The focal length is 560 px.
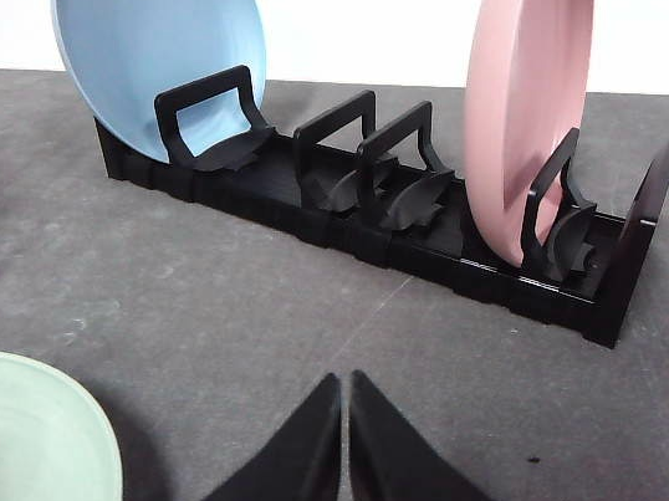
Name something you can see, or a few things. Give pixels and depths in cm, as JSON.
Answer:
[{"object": "rack", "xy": [432, 226], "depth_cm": 39.9}]

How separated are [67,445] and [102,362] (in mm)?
62

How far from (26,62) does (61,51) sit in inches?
17.49

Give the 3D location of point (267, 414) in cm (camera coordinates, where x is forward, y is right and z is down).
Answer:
(26.6, -3.1, 7.8)

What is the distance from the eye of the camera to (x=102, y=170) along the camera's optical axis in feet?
1.597

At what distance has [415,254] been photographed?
0.352 m

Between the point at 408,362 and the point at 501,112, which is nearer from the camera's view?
the point at 501,112

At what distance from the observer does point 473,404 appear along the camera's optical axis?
27.1cm

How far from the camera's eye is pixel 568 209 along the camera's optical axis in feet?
1.254

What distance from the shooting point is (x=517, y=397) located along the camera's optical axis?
27.5 centimetres

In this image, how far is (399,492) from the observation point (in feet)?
0.251

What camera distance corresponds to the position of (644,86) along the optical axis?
0.657m

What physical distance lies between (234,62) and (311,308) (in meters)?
0.284

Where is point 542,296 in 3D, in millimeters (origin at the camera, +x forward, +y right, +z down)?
(316, 118, 26)

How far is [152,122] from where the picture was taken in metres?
0.449

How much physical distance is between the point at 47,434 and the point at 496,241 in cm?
22.9

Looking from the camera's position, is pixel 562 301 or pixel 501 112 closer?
pixel 501 112

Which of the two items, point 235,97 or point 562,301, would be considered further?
point 235,97
